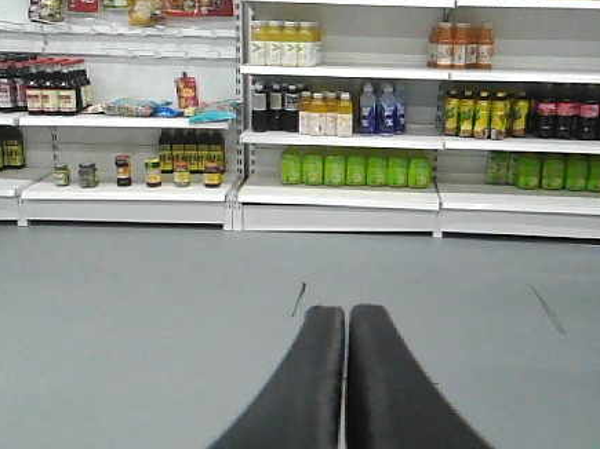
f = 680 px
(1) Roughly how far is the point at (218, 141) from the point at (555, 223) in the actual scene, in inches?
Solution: Best guess: 60.6 inches.
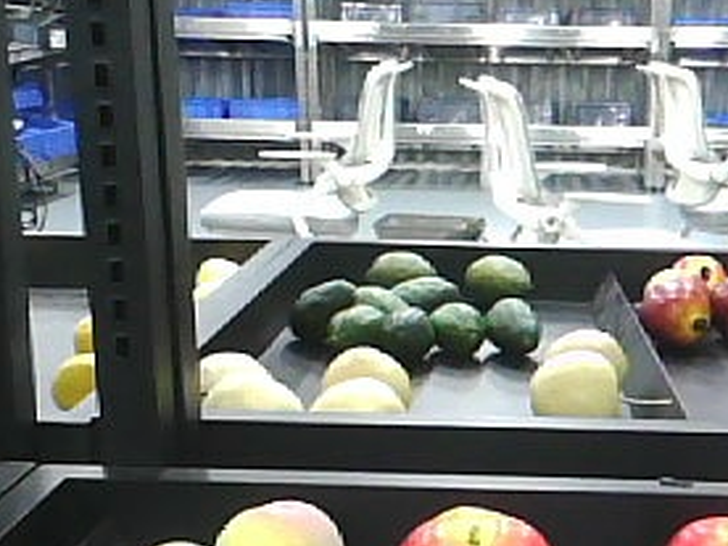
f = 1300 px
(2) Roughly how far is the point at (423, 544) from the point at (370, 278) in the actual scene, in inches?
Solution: Best guess: 33.0 inches.
